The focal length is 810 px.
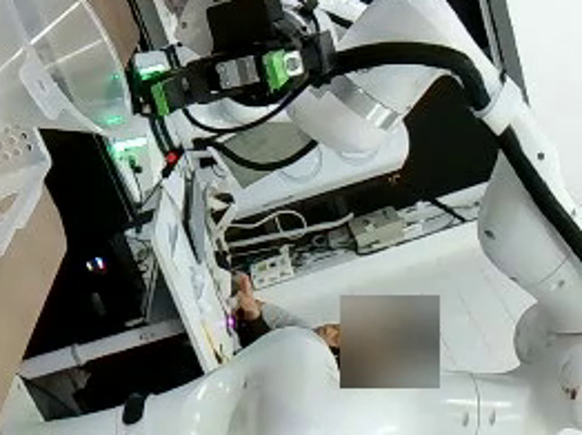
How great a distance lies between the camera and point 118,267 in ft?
9.229

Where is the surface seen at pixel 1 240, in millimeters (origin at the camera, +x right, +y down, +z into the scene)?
(-211, 15, 561)

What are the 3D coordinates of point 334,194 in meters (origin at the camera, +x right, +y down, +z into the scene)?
(0.282, -0.153, 5.212)

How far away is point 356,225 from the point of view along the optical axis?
5.181 m

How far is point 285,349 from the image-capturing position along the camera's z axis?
0.869m

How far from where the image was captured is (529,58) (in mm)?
4489

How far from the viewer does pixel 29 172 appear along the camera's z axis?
2.331 feet

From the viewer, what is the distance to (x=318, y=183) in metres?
4.214

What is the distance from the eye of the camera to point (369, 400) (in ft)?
2.593

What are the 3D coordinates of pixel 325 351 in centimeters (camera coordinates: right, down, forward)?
(3.9, 14.7, 87.8)

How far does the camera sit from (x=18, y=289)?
0.744 m

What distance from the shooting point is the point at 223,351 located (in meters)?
2.280
